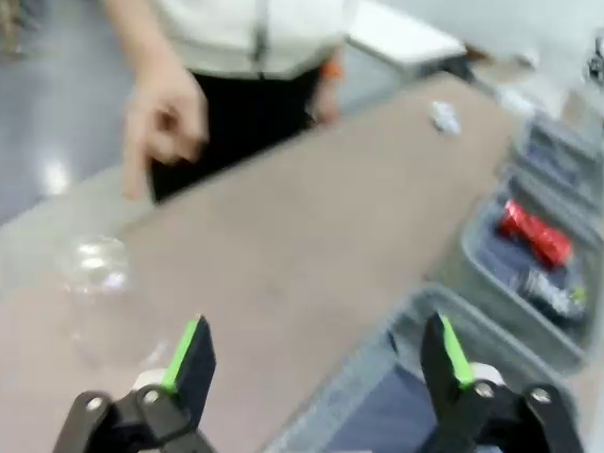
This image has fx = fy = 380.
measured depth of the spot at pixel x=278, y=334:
35.8 cm
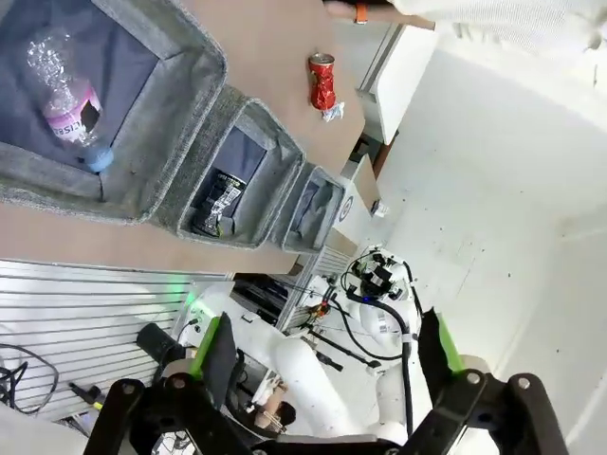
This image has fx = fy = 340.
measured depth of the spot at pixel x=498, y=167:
299.1 cm
